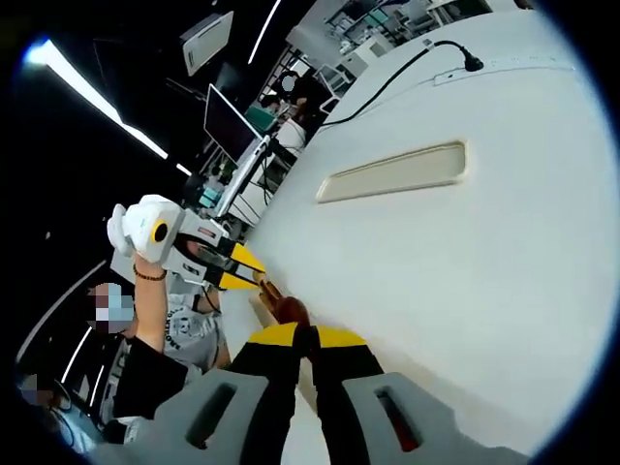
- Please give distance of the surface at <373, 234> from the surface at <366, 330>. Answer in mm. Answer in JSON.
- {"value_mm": 90}
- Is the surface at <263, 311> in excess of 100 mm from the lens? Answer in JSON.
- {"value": true}
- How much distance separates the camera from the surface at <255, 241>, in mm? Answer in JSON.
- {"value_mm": 470}
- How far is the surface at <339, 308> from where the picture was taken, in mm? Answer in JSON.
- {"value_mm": 172}
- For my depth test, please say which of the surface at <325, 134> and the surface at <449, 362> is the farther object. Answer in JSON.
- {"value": "surface at <325, 134>"}
